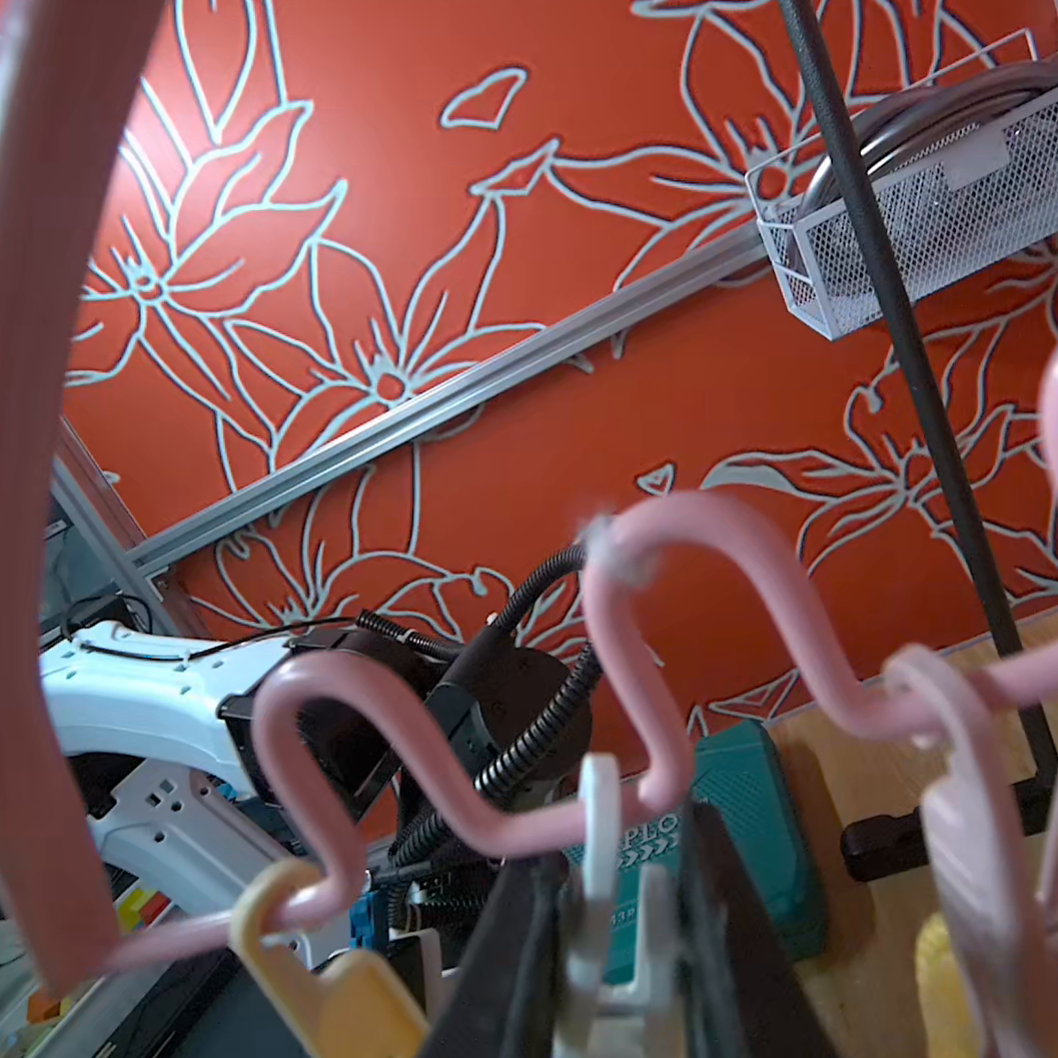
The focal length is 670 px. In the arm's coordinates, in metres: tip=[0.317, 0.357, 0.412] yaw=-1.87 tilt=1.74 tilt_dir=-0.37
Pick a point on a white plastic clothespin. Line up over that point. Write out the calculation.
White plastic clothespin: pixel (603, 875)
Spot straight below the gripper: (624, 846)
Gap right in the picture ≈ -0.002 m
Gap up in the picture ≈ -0.007 m
Picture right, in the arm's axes = (cos(yaw), sin(yaw)) = (cos(-1.87), sin(-1.87)) = (-0.295, -0.956)
Picture up, in the arm's axes = (-sin(yaw), cos(yaw)) = (0.956, -0.295)
Move = gap right × picture right + gap up × picture up = -0.002 × (-0.295, -0.956) + (-0.007) × (0.956, -0.295) = (-0.006, 0.004) m
Goal = tip + move = (0.317, 0.357) + (-0.006, 0.004) = (0.311, 0.361) m
Distance to move = √((-0.006)² + 0.004²) = 0.007 m
Already lined up (within 0.02 m)? 0.007 < 0.02, so yes
